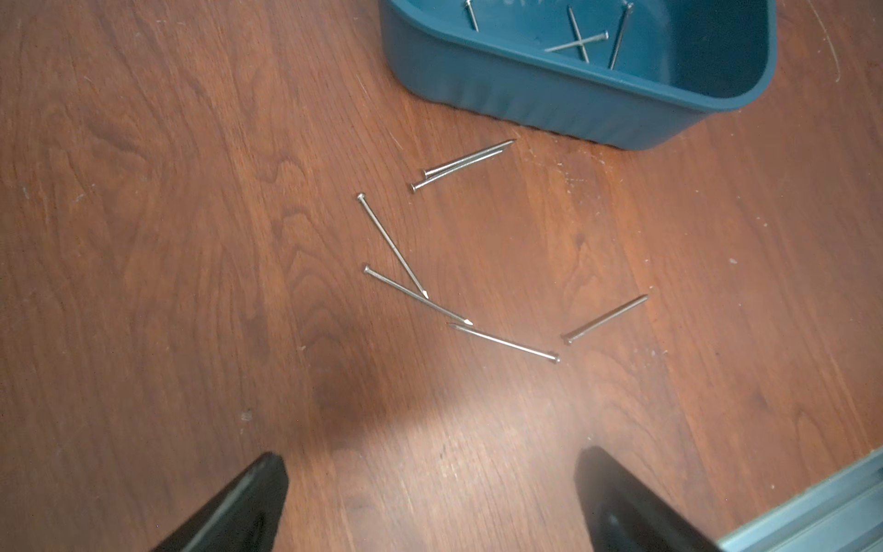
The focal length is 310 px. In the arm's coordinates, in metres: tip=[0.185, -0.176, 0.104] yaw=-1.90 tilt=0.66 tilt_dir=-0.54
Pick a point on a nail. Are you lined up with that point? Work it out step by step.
Nail: pixel (360, 196)
Where the gripper would land if lowered straight down: (411, 396)
Offset right in the picture ≈ -0.035 m
Offset up in the picture ≈ 0.117 m
Picture right, in the arm's axes = (cos(yaw), sin(yaw)) = (cos(-1.90), sin(-1.90)) = (-0.323, -0.946)
Picture up, in the arm's axes = (-sin(yaw), cos(yaw)) = (0.946, -0.323)
Move = offset right × picture right + offset up × picture up = -0.035 × (-0.323, -0.946) + 0.117 × (0.946, -0.323) = (0.122, -0.005) m
Goal = tip + move = (0.185, -0.176) + (0.122, -0.005) = (0.307, -0.181) m
Length of the move = √(0.122² + (-0.005)²) = 0.122 m
Lined up (within 0.02 m)? 0.122 ≥ 0.02, so no
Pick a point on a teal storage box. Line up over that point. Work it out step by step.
Teal storage box: pixel (697, 50)
Where the gripper would land if lowered straight down: (411, 396)
Offset right in the picture ≈ 0.208 m
Offset up in the picture ≈ 0.230 m
Picture right, in the arm's axes = (cos(yaw), sin(yaw)) = (cos(-1.90), sin(-1.90)) = (-0.323, -0.946)
Picture up, in the arm's axes = (-sin(yaw), cos(yaw)) = (0.946, -0.323)
Move = offset right × picture right + offset up × picture up = 0.208 × (-0.323, -0.946) + 0.230 × (0.946, -0.323) = (0.150, -0.271) m
Goal = tip + move = (0.185, -0.176) + (0.150, -0.271) = (0.335, -0.447) m
Length of the move = √(0.150² + (-0.271)²) = 0.310 m
Lined up to begin with (within 0.02 m)? 0.310 ≥ 0.02, so no
